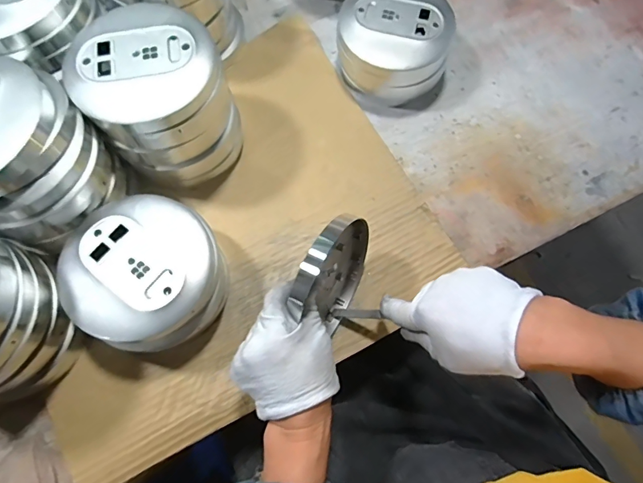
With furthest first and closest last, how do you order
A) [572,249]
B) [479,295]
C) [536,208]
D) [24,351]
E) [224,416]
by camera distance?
[572,249] → [536,208] → [224,416] → [24,351] → [479,295]

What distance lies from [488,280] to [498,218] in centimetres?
19.3

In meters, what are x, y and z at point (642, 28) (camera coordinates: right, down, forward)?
(0.461, -0.306, 0.582)

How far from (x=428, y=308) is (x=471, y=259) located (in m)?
0.18

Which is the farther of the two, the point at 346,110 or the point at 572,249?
the point at 572,249

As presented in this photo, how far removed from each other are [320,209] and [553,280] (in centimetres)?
102.6

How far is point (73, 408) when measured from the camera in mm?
403

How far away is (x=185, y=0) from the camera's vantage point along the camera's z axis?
17.85 inches

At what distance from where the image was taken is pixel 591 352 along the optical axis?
0.27 m

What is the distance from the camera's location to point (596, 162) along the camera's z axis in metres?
0.51

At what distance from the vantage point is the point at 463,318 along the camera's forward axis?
29.7cm

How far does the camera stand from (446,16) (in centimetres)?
47.3

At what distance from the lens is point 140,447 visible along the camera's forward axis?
0.39 m

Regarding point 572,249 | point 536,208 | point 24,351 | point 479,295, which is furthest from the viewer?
point 572,249

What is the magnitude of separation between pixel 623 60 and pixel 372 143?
38.5cm

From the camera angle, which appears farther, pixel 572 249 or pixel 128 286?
pixel 572 249

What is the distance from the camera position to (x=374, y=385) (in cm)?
51.9

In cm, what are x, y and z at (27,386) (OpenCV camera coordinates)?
(-28.0, 13.8, 39.1)

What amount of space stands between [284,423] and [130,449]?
0.18 m

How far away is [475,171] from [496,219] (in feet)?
0.21

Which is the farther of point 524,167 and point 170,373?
point 524,167

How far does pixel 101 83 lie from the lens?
357mm

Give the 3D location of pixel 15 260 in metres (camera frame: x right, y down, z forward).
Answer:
(-0.254, 0.015, 0.339)
